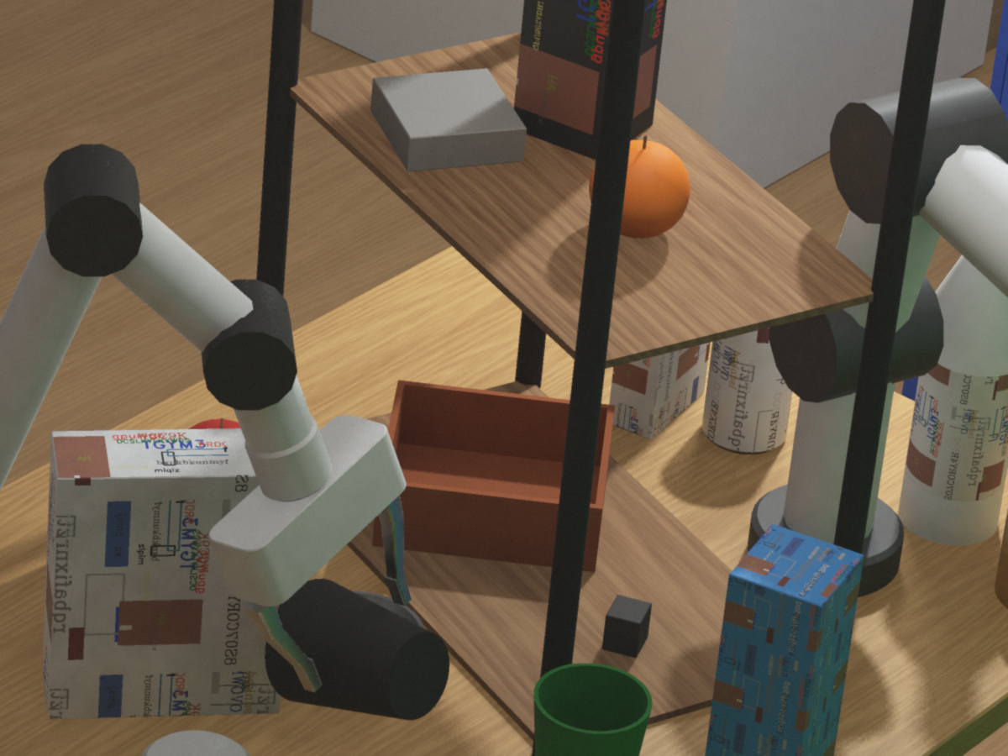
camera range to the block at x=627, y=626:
10.6 ft.
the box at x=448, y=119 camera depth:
10.4 ft.
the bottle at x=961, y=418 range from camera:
11.0 ft.
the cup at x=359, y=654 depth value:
9.7 ft.
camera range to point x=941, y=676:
10.7 ft.
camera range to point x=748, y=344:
11.2 ft.
